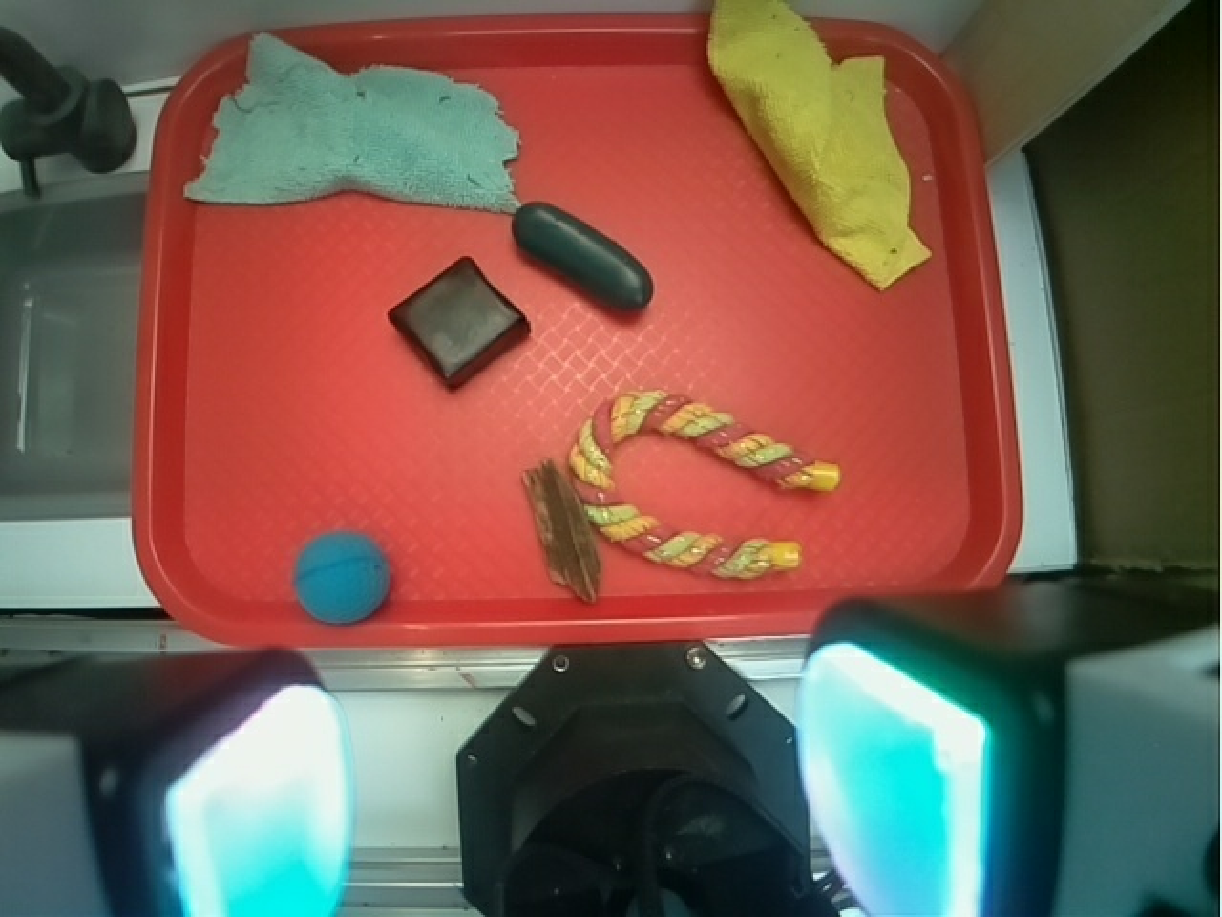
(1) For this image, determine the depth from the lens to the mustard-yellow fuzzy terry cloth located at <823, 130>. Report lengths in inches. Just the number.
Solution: 11.0
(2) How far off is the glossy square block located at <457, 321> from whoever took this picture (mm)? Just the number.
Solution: 281
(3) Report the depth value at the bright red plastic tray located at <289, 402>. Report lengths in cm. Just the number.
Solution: 29.6
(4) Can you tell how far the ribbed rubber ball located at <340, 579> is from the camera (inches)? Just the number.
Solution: 10.3
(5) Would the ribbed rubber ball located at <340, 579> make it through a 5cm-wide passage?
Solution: Yes.
